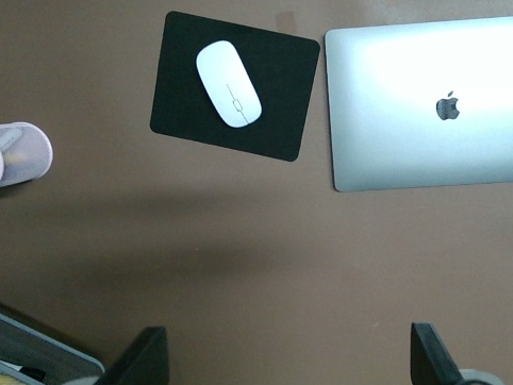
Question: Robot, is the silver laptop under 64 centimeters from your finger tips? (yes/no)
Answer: yes

